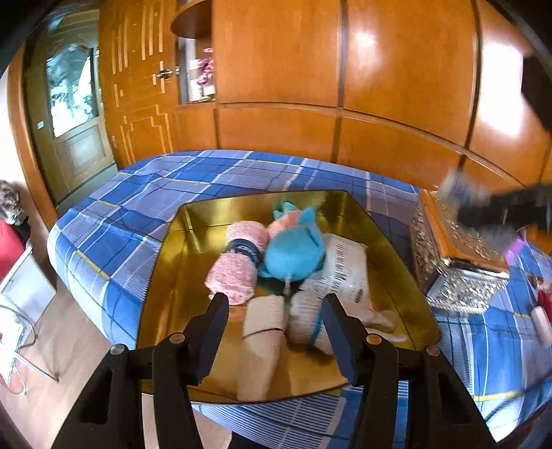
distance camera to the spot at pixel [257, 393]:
13.1 centimeters
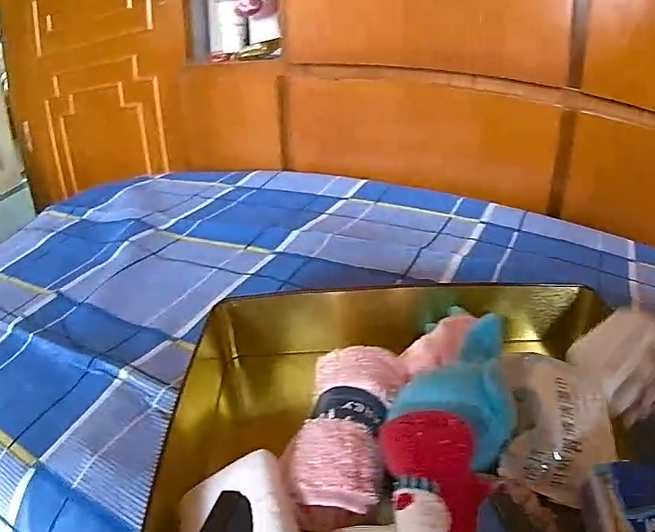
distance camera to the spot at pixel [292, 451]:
23.1 centimeters
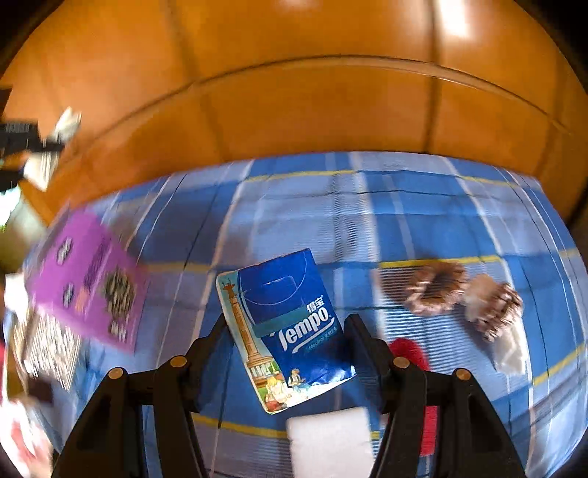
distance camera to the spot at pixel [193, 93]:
29.0 centimeters
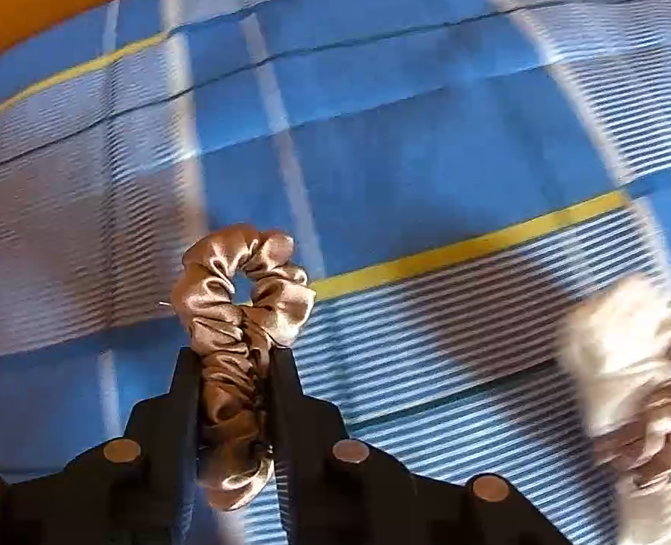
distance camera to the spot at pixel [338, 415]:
9.4 centimeters
